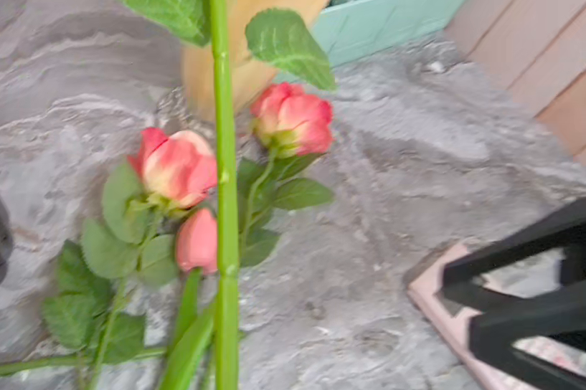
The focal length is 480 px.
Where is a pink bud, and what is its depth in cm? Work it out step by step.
Position in the image: (196, 239)
Endpoints: (196, 267), (197, 210)
Apparent size = √((197 − 196)² + (267 − 210)²) = 57 px
Real size ≈ 4.0 cm
Depth = focal length × real size ÷ apparent size = 480 × 4.0 ÷ 57 = 33.7 cm
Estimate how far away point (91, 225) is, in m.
0.355
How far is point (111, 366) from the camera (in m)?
0.324
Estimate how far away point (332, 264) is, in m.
0.408
